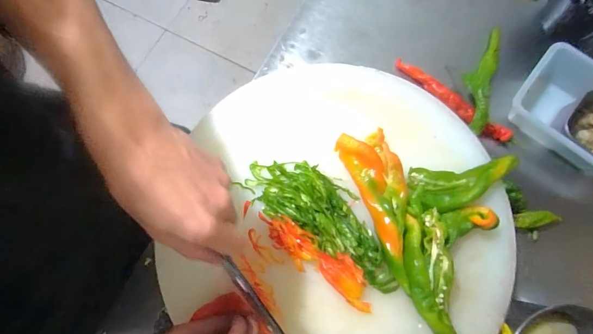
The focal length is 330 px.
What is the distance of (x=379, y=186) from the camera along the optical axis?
0.383m

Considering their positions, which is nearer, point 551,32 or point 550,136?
point 550,136

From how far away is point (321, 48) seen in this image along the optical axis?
0.571m

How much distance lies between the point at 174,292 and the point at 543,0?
0.776m

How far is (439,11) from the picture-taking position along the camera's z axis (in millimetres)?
593

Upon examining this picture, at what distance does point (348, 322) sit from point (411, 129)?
0.245 m

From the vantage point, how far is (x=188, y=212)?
0.231 meters

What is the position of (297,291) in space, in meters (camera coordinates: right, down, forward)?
(0.002, 0.140, 0.366)

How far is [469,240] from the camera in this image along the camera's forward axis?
389 mm

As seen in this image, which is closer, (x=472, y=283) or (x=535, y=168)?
(x=472, y=283)

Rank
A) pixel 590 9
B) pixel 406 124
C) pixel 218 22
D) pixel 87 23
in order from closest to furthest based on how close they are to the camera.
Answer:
1. pixel 87 23
2. pixel 406 124
3. pixel 590 9
4. pixel 218 22

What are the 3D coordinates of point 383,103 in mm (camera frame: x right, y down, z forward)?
(114, -83, 426)

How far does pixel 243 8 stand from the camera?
4.970 ft

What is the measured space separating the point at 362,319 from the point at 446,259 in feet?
0.367

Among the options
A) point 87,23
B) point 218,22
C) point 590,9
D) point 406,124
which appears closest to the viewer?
point 87,23

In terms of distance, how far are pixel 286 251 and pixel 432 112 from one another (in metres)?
0.253

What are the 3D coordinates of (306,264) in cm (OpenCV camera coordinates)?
(1.2, 11.3, 37.6)

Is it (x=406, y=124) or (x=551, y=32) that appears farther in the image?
(x=551, y=32)

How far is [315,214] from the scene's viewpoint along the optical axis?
37.1 cm

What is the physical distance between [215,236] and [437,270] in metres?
0.248

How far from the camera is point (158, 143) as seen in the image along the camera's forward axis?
23.2 cm

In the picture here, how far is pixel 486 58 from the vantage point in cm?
56.9

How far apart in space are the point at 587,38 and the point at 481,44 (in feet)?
0.615
